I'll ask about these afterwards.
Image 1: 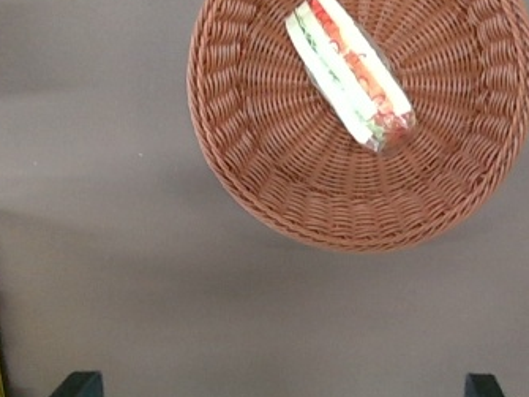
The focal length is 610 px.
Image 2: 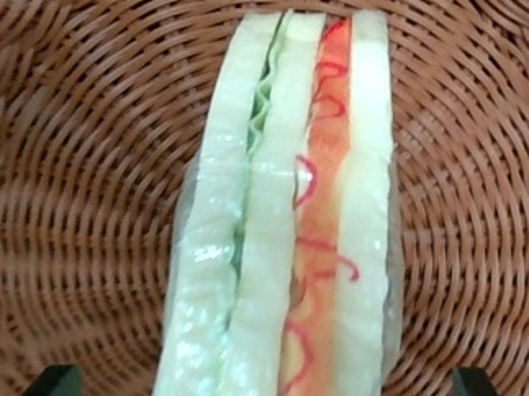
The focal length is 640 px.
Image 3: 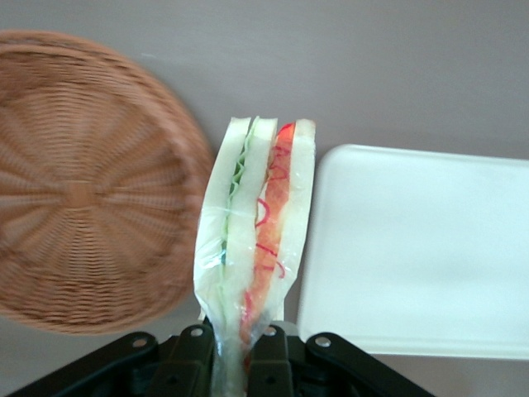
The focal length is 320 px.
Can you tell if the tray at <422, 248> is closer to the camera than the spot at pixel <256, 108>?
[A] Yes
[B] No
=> B
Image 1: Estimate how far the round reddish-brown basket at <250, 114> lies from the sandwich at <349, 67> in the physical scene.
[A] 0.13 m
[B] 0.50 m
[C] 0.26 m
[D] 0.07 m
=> A
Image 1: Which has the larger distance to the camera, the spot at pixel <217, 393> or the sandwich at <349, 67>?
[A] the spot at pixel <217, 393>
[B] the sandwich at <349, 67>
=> A
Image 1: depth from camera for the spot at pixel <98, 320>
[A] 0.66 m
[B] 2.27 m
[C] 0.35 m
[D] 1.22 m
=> A
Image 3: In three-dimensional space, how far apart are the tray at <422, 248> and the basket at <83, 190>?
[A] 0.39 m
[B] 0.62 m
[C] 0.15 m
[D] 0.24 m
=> A
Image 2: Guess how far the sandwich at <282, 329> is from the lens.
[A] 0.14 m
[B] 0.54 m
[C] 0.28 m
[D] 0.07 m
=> A
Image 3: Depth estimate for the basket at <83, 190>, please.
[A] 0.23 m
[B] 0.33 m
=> B
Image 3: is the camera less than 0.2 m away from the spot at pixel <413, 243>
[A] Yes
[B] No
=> B
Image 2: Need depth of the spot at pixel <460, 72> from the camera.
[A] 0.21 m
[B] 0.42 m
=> A
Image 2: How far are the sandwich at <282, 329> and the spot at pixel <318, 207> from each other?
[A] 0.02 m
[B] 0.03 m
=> B
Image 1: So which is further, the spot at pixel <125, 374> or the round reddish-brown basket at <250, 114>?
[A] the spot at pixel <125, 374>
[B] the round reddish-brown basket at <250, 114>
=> A
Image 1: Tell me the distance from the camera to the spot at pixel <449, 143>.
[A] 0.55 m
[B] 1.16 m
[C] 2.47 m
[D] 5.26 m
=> A
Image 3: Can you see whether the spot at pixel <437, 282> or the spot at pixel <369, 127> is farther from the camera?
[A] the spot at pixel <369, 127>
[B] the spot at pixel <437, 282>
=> B
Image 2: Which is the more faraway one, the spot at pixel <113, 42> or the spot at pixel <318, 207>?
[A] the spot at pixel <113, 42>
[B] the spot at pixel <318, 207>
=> A
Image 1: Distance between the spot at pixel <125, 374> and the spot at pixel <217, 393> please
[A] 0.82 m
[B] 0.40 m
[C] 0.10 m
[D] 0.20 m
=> C
